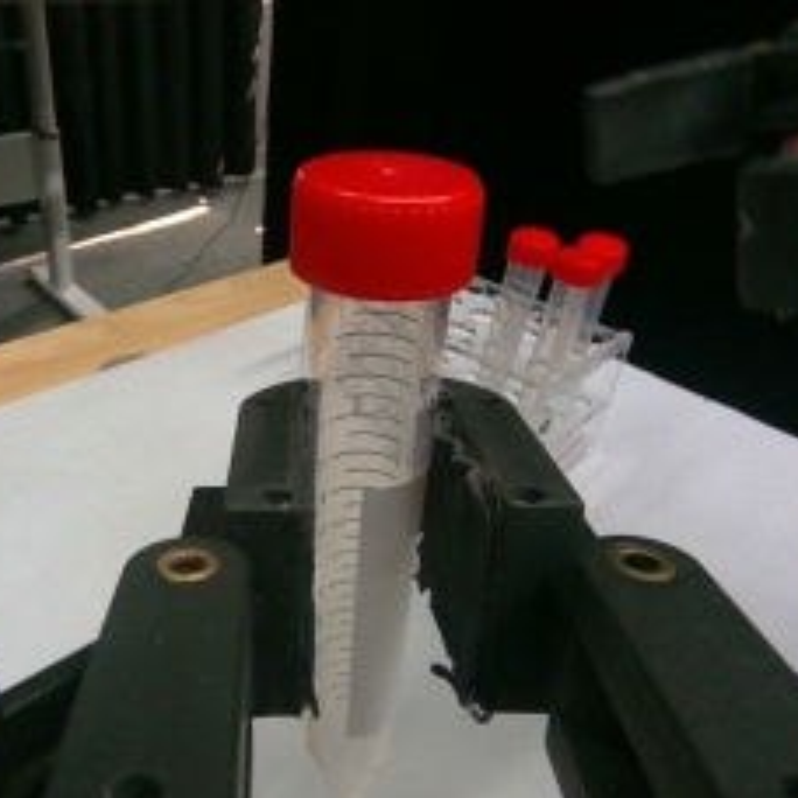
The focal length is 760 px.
1. To pick up the red screw cap seen at <386, 204>, how wide is it across? (in millimetres) A rough figure will do.
19 mm
2. What depth would a depth sensor at the camera report for the red screw cap seen at <386, 204>? (in millimetres) A rough figure will do.
70 mm
